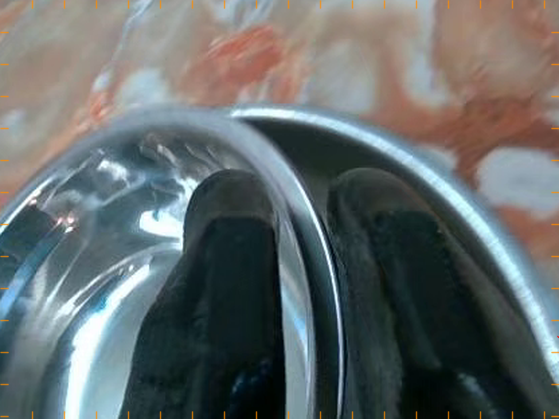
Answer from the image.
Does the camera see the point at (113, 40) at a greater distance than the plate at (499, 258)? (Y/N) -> Y.
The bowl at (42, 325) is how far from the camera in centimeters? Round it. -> Somewhere near 17 centimetres.
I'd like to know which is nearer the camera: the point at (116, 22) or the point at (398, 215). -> The point at (398, 215), by the look of it.
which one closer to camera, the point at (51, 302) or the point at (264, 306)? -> It looks like the point at (264, 306) is nearer.
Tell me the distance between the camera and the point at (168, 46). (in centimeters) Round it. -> The point at (168, 46) sits about 28 centimetres away.
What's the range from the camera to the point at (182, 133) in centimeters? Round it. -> That's 14 centimetres.
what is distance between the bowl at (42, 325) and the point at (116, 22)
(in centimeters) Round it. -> Somewhere around 21 centimetres.
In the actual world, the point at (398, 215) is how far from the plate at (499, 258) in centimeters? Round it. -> About 7 centimetres apart.
